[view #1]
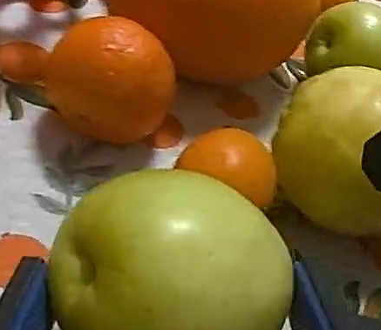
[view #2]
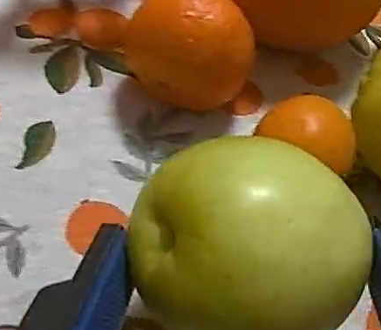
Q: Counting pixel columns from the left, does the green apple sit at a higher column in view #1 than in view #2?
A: no
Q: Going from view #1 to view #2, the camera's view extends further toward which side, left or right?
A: left
